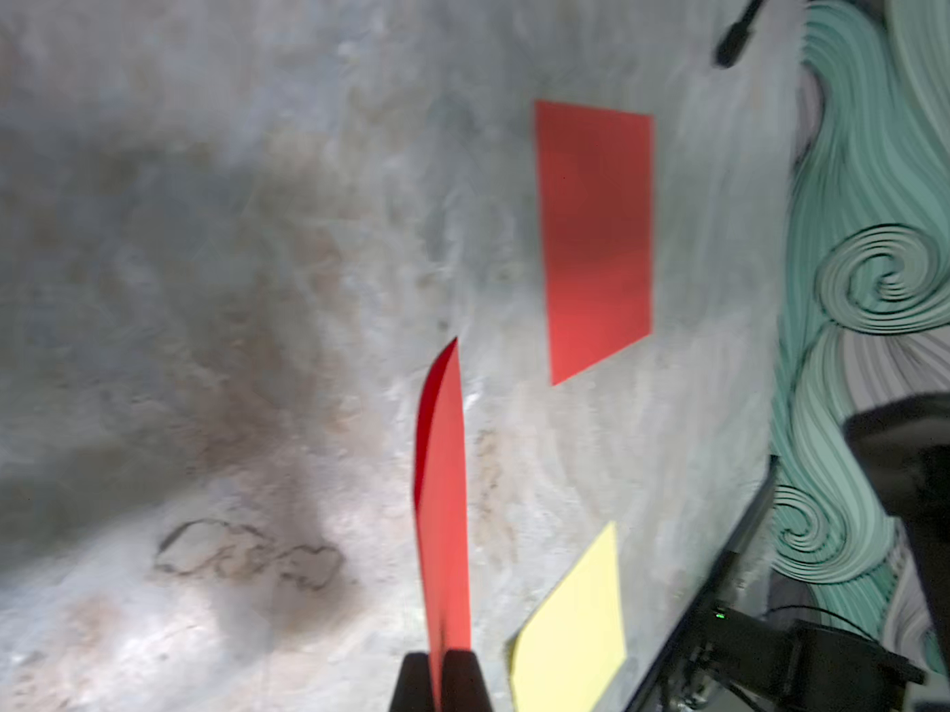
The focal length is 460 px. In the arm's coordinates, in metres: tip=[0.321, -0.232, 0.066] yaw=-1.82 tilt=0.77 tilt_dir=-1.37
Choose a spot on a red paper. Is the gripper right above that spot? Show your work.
Red paper: pixel (594, 145)
Where the gripper would land: (297, 556)
Gap right in the picture ≈ 0.167 m
Gap up in the picture ≈ 0.155 m
Picture right, in the arm's axes = (cos(yaw), sin(yaw)) = (cos(-1.82), sin(-1.82)) = (-0.247, -0.969)
Picture up, in the arm's axes = (-sin(yaw), cos(yaw)) = (0.969, -0.247)
Move = gap right × picture right + gap up × picture up = 0.167 × (-0.247, -0.969) + 0.155 × (0.969, -0.247) = (0.109, -0.200) m
Target = tip + move = (0.321, -0.232) + (0.109, -0.200) = (0.430, -0.432) m
Distance to move = √(0.109² + (-0.200)²) = 0.228 m
Lined up (within 0.02 m)? 0.228 ≥ 0.02, so no
